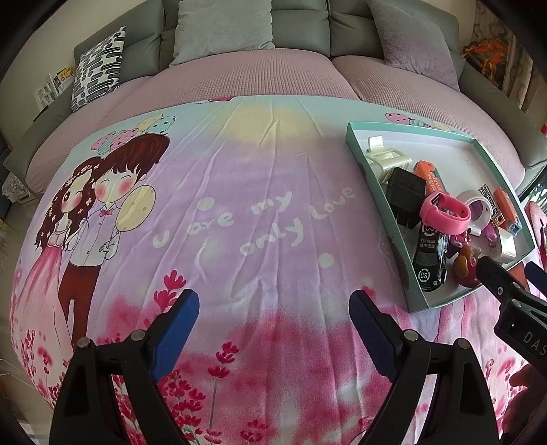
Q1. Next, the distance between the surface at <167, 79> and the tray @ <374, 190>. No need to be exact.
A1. 673 mm

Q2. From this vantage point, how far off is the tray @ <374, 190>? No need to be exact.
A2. 195 mm

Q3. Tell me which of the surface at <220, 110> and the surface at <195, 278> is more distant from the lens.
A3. The surface at <220, 110>

